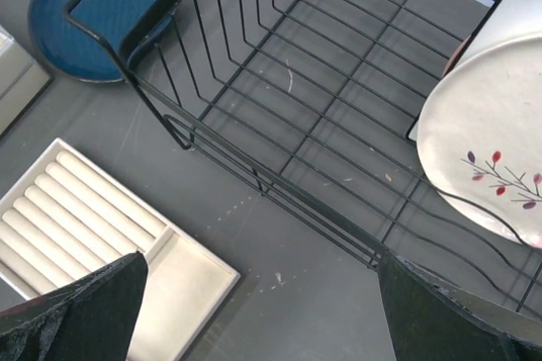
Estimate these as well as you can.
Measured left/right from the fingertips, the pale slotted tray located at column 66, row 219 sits 19.8 cm to the left.
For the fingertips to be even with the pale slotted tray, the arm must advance 16.2 cm.
